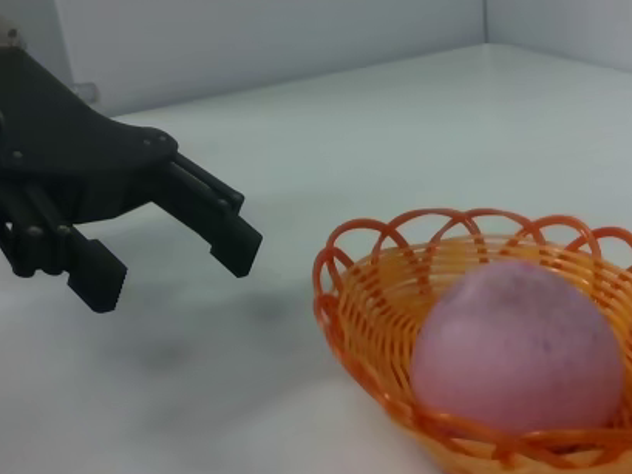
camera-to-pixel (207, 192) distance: 383 millimetres
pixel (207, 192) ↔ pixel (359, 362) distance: 108 millimetres
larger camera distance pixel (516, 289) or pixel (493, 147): pixel (493, 147)
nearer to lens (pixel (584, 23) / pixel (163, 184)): pixel (163, 184)
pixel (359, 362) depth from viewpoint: 317 millimetres
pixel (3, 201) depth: 339 millimetres
